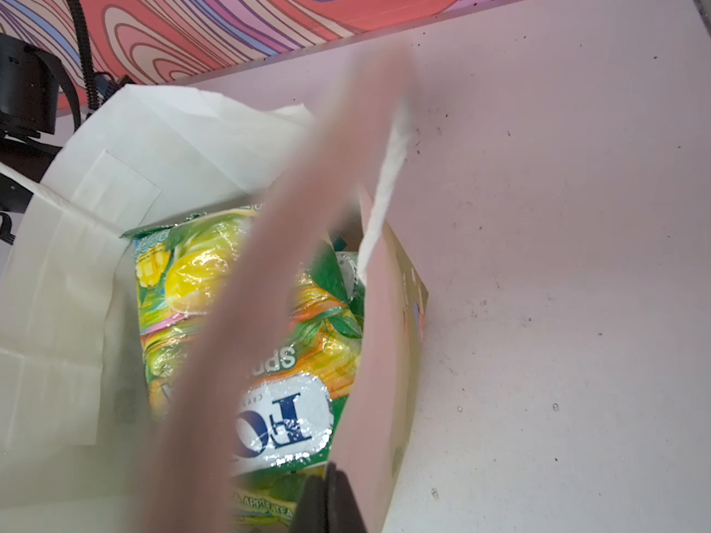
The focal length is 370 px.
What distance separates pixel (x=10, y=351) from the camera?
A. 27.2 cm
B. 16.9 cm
B
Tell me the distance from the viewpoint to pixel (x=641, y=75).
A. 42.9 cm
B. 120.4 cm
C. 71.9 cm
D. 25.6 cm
A
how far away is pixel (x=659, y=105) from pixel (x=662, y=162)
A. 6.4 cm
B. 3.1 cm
A
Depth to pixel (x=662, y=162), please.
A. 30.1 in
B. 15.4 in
B
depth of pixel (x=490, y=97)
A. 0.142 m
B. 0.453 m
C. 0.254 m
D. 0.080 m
B
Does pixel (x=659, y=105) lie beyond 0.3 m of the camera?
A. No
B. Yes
B
